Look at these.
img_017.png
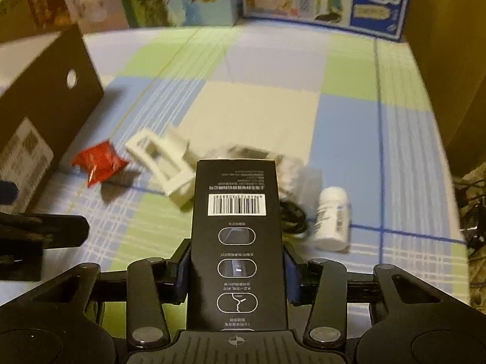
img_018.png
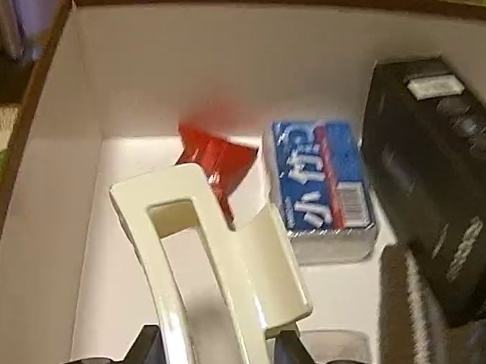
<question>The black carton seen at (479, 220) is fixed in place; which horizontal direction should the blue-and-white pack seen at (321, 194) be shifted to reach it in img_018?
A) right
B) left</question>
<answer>A</answer>
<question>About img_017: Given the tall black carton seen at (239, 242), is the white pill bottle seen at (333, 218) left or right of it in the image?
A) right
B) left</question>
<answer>A</answer>
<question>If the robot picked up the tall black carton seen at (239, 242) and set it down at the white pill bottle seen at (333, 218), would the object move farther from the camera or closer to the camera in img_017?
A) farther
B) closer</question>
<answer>A</answer>
